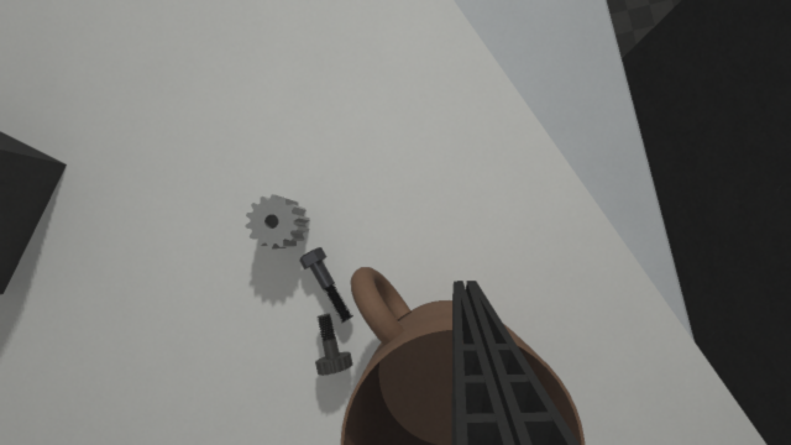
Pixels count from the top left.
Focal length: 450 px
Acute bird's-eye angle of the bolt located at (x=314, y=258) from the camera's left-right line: 60 deg
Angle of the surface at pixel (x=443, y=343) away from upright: 90 deg
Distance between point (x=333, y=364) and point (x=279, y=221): 7.8cm
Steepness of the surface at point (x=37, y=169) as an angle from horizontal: 90 deg
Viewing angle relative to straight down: 5 deg
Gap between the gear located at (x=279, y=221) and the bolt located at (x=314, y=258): 0.8cm
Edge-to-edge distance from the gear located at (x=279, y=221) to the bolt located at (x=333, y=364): 4.1cm
